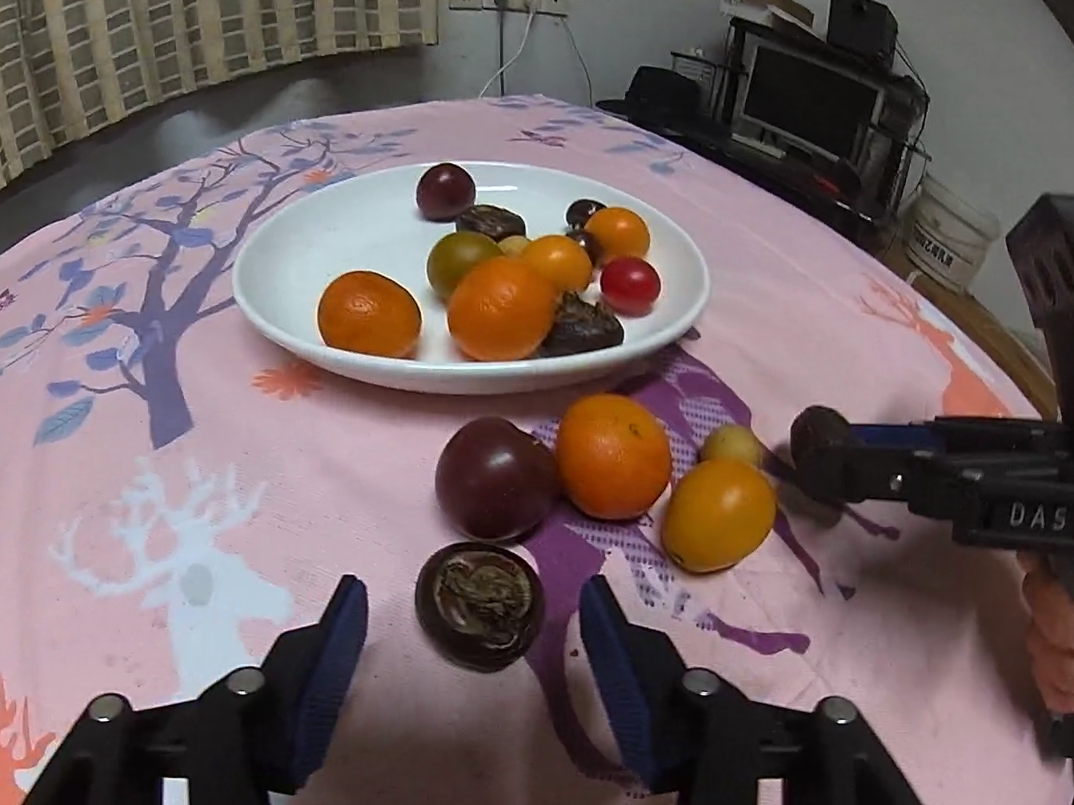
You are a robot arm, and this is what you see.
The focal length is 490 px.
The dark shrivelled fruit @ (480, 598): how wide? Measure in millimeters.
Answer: 38 millimeters
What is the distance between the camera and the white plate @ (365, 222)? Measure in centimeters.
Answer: 29.9 centimeters
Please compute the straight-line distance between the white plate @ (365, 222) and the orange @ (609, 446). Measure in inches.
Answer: 9.7 inches
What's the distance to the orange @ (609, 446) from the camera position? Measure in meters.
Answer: 0.150 meters
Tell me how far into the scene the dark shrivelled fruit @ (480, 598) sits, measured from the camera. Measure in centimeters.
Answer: 13.2 centimeters
